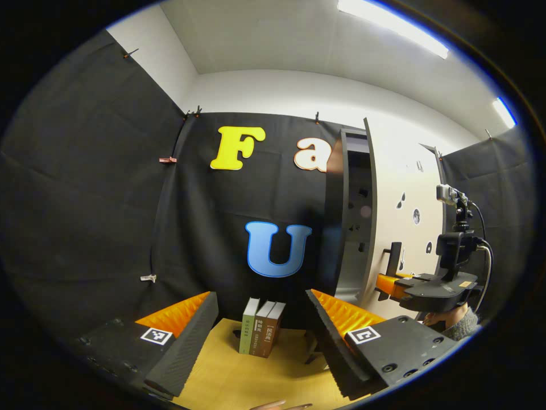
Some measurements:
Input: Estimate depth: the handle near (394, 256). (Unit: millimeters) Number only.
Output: 282
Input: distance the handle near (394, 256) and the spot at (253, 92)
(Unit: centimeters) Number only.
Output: 155.9
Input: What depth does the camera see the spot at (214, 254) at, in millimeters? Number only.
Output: 850
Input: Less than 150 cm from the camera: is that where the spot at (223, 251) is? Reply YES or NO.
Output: YES
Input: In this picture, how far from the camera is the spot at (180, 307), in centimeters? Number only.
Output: 10.2
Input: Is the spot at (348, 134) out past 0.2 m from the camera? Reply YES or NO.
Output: YES
